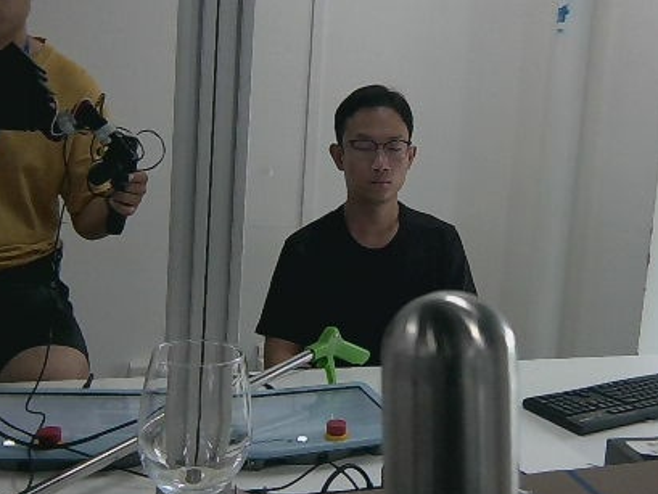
Which has the larger distance to the camera, point (285, 388) or point (23, 187)? Point (23, 187)
please estimate depth for point (20, 61) 3.9 feet
What's the range from the camera to point (510, 36)? 9.4 feet
